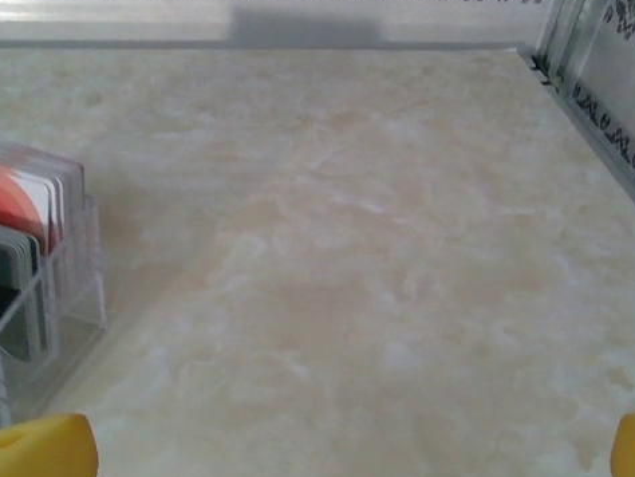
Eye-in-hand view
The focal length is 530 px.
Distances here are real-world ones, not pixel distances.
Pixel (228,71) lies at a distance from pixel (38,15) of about 7in.
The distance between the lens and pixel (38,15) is 18in.
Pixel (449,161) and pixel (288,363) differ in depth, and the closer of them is pixel (288,363).
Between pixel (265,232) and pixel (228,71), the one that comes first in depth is pixel (265,232).
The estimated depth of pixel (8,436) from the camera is 3in.
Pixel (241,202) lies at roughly 13in from the camera.
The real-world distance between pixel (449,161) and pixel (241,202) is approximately 6in.
